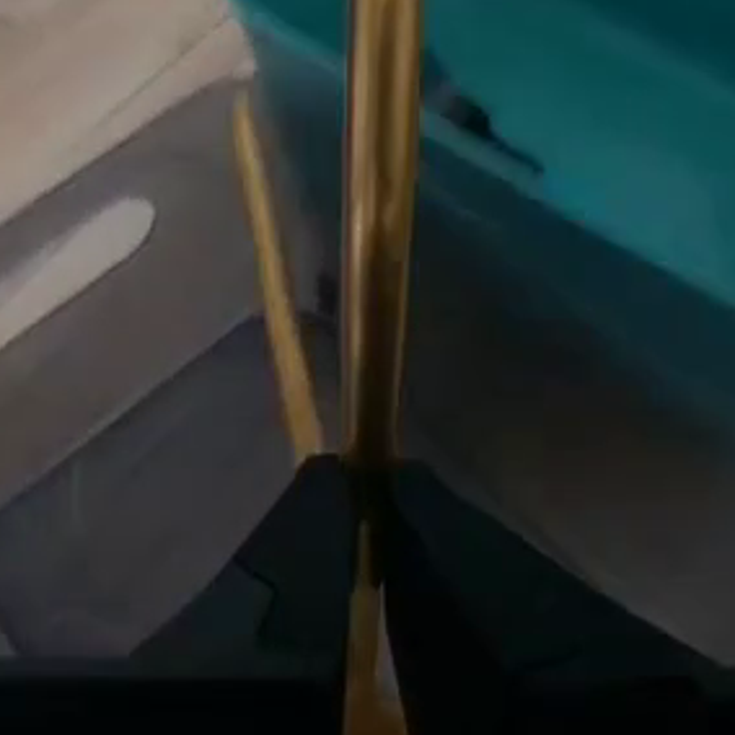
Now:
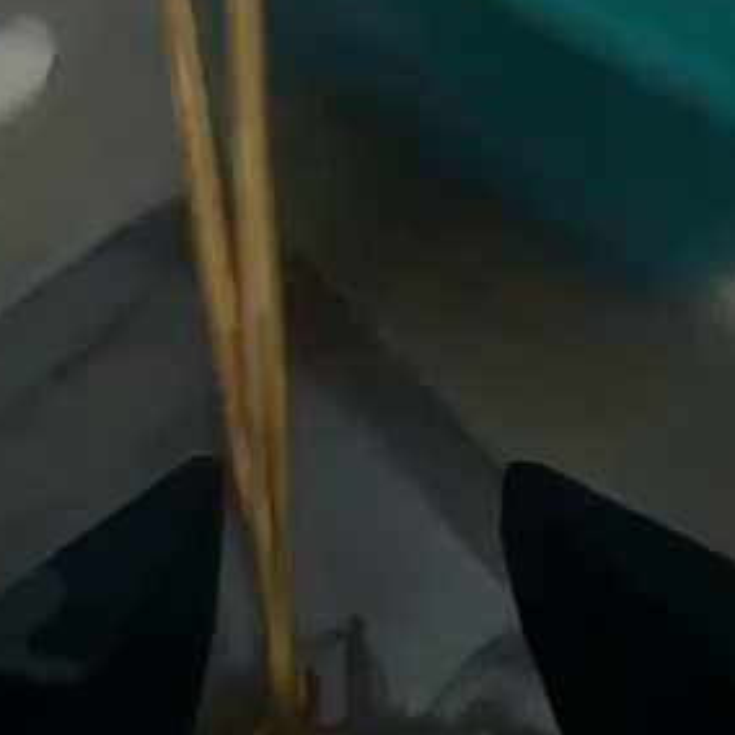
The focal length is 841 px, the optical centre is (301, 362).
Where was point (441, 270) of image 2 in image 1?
[519, 430]
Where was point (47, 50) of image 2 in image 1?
[149, 215]
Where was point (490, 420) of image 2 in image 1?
hidden
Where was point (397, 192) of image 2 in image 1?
[475, 352]
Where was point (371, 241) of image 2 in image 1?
[450, 403]
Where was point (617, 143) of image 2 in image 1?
[683, 336]
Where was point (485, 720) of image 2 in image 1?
out of view
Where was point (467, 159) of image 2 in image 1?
[541, 326]
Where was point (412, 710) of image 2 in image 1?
out of view
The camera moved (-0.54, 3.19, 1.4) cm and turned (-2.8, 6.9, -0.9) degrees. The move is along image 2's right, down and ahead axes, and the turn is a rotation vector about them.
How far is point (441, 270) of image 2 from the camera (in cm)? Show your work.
In image 1: (519, 430)
Lens distortion: small
Without the rotation = (519, 430) rotated by (2.8, -6.9, 0.9) degrees = (412, 390)
Shift in y = 390 - 270 = 120 px
Pixels from centre = 390 - 362 = 28 px
Depth = (focal length * move down - pixels from centre * move ahead) / shift = (841 * 3.19 - 28 * 1.4) / 120 = (2682.79 - 39.2) / 120 = 2643.59 / 120 = 22.0 cm
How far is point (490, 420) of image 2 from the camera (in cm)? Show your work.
In image 1: hidden, so can't triangulate
Estimated depth ~ 20.3 cm
